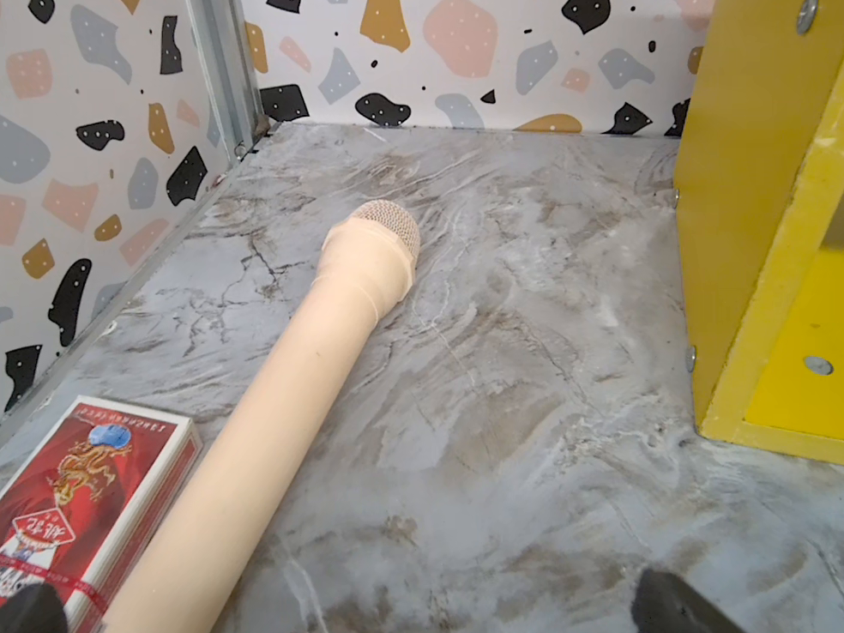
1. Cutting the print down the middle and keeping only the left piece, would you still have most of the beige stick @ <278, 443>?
yes
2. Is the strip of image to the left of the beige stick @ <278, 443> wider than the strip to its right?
no
